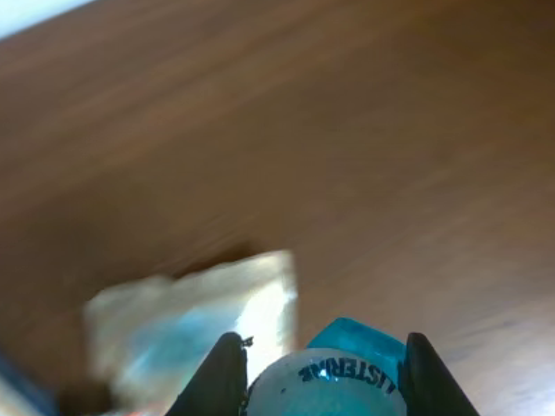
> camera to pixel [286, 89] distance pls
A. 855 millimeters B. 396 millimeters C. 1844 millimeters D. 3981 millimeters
B
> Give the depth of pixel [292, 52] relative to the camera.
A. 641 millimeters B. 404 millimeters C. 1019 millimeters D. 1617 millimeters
B
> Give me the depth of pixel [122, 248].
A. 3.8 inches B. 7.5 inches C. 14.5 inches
C
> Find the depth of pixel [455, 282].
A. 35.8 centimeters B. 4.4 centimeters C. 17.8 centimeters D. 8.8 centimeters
A
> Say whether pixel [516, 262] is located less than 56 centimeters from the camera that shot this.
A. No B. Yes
B
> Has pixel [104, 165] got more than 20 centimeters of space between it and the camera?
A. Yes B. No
A
